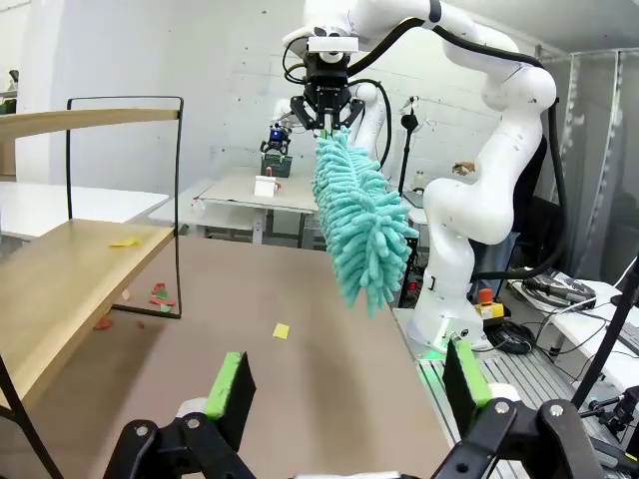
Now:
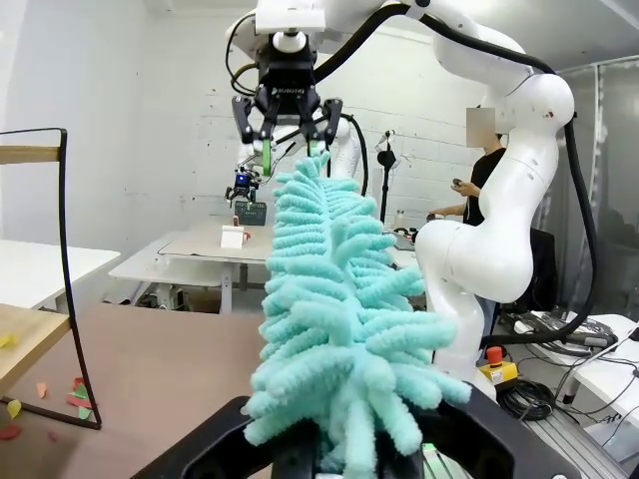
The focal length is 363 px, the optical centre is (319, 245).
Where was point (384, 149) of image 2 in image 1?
[408, 113]
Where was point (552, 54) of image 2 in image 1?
[577, 35]
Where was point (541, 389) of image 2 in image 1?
[524, 330]
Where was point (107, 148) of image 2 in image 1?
[143, 100]
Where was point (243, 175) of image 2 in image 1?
[277, 130]
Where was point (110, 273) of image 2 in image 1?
[150, 216]
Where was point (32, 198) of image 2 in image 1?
[75, 146]
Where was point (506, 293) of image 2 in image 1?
[489, 238]
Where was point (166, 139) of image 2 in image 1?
[199, 93]
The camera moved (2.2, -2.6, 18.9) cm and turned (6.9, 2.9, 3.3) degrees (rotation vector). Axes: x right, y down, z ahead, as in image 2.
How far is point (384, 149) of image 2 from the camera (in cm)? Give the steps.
Same point in image 1: (408, 113)
Lens distortion: too large to triangulate
Estimated depth ≈ 203.5 cm
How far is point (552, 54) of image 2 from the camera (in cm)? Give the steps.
Same point in image 1: (577, 35)
Lens distortion: too large to triangulate
Estimated depth ≈ 272.5 cm
